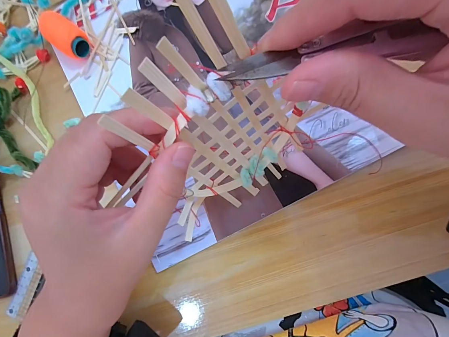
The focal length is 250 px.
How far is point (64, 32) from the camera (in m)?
0.248
